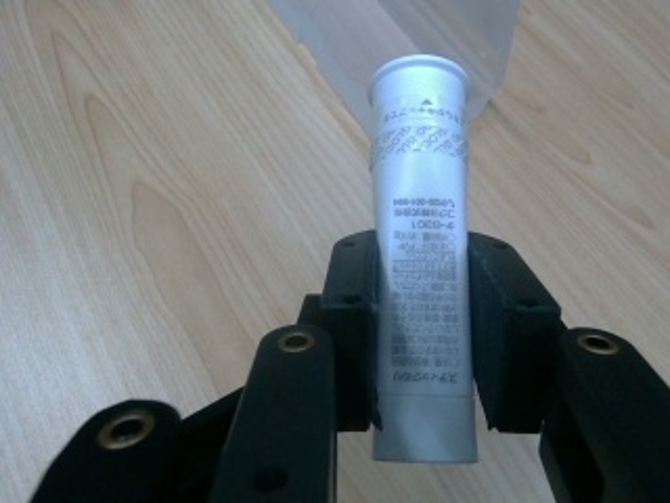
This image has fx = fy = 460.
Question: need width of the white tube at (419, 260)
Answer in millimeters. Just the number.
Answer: 19

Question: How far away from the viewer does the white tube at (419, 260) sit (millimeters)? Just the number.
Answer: 95

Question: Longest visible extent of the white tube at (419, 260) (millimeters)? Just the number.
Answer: 93

